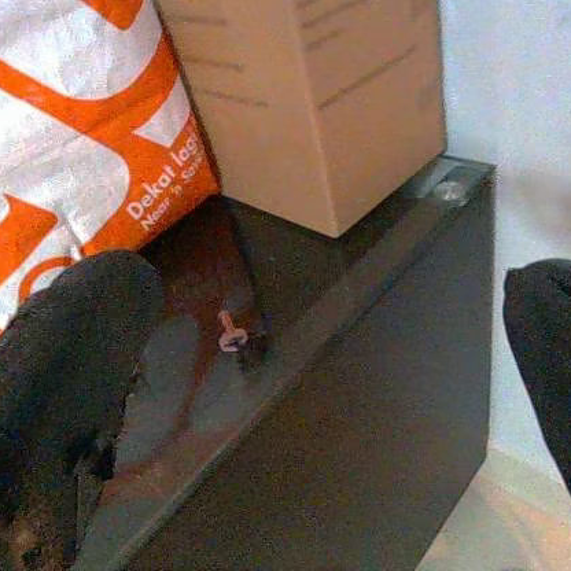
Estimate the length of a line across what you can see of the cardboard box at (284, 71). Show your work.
Real span ≈ 21.9 cm
Endpoints: (186, 76), (440, 64)
Span in the image = √((440 - 186)² + (76 - 64)²) = 254 px
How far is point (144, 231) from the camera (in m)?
0.48
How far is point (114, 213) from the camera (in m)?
0.45
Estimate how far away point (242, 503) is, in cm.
35.8
